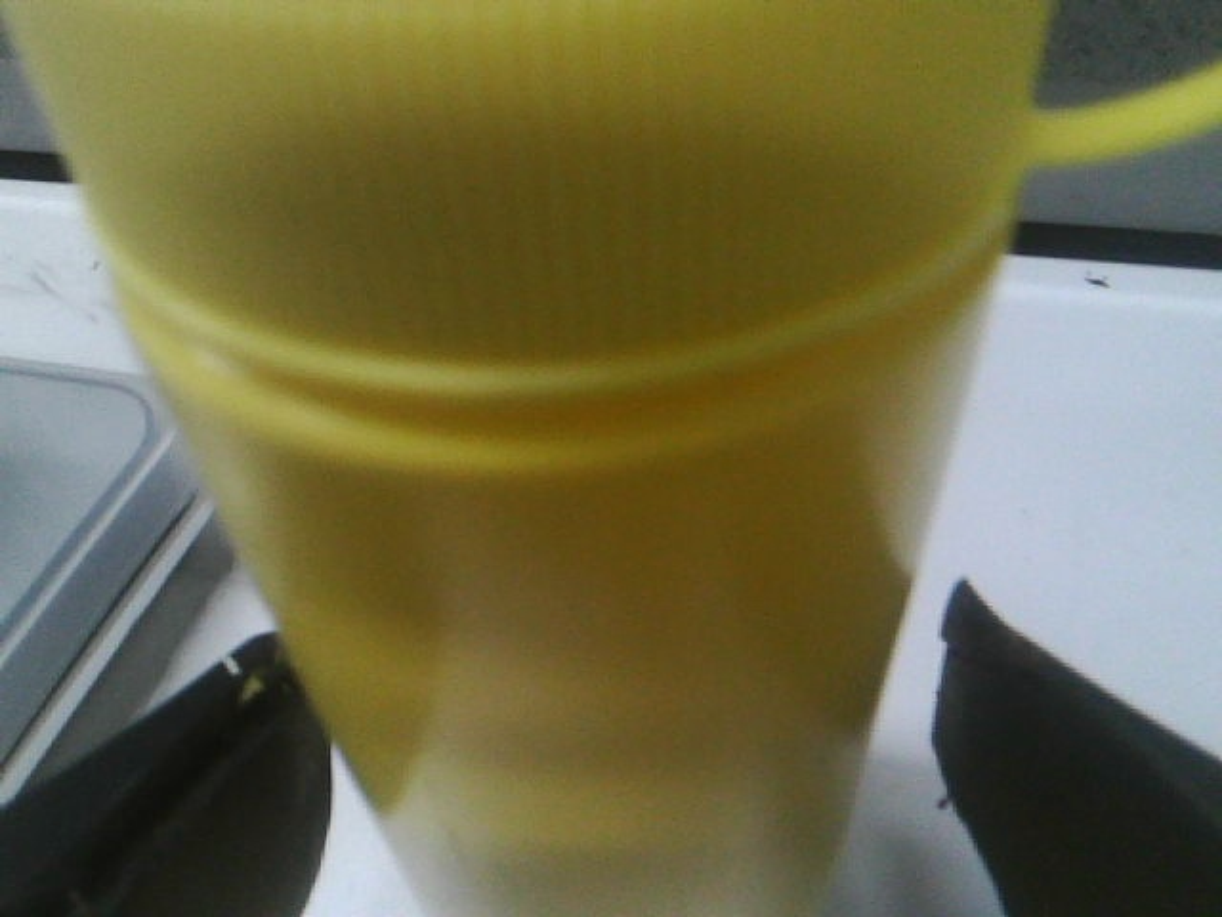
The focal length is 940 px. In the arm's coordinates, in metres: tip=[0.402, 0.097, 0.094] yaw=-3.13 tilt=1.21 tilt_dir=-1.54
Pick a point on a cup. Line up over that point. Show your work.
Cup: pixel (548, 316)
Going straight down, the gripper lands at: (629, 694)
Gap right in the image ≈ -0.007 m
Gap up in the image ≈ 0.025 m
Image right, in the arm's axes = (cos(yaw), sin(yaw)) = (cos(-3.13), sin(-3.13)) = (-1.000, -0.012)
Image up, in the arm's axes = (-sin(yaw), cos(yaw)) = (0.012, -1.000)
Move = gap right × image right + gap up × image up = -0.007 × (-1.000, -0.012) + 0.025 × (0.012, -1.000) = (0.007, -0.025) m
New position = tip + move = (0.402, 0.097) + (0.007, -0.025) = (0.409, 0.072) m
Distance to move = √(0.007² + (-0.025)²) = 0.026 m
Lined up before the move (within 0.02 m)? 0.026 ≥ 0.02, so no
